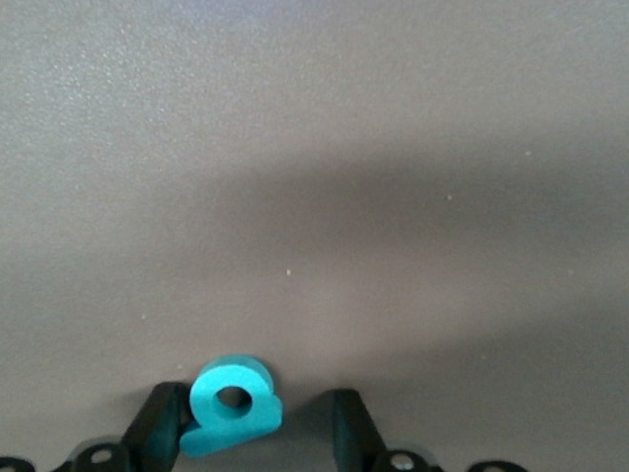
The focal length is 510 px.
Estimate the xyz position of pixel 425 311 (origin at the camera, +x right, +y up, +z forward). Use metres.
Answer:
(0.032, -0.022, 0.149)

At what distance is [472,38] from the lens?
0.441 ft

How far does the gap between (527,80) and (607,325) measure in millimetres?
74

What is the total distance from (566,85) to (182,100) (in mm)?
104

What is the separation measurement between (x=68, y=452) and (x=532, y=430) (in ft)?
0.47

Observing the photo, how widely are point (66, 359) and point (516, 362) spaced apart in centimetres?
13.5

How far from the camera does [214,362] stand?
14.9 cm

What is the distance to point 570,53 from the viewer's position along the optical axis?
5.32 inches

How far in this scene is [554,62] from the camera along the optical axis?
0.14m

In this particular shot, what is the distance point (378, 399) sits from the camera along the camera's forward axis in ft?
0.50

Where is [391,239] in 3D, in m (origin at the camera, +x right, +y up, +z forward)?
(0.022, -0.001, 0.145)

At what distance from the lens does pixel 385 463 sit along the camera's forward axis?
11.3 cm

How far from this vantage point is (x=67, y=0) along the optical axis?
133mm

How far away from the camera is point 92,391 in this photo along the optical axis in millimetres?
154

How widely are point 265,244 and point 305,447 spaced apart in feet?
0.21

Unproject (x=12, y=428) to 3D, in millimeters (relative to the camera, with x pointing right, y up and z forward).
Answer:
(-96, -61, 156)

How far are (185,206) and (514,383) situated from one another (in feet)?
0.36

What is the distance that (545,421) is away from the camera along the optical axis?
15.5 centimetres

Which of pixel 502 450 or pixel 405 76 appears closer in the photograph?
pixel 405 76
